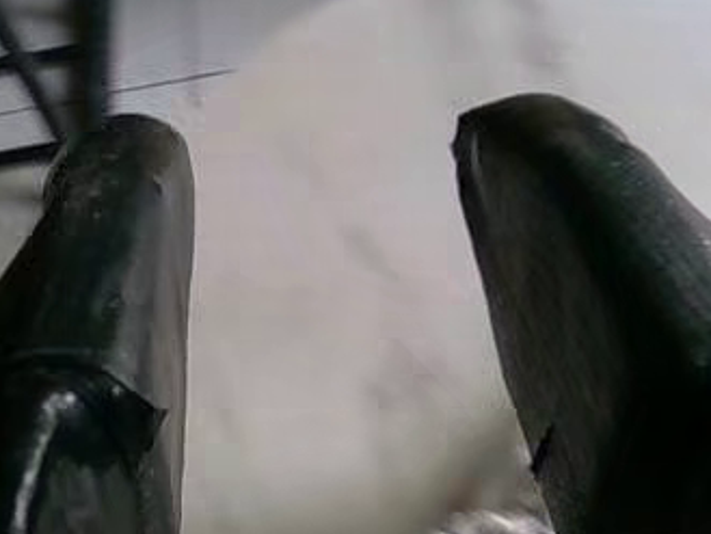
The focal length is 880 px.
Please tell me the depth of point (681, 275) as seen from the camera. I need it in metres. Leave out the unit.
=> 0.069
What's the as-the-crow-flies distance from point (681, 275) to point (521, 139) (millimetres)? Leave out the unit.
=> 24
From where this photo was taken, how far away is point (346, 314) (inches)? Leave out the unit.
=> 9.9
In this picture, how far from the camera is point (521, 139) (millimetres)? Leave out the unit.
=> 87
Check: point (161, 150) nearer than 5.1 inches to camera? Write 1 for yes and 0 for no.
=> 1
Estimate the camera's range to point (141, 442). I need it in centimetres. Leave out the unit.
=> 6.8
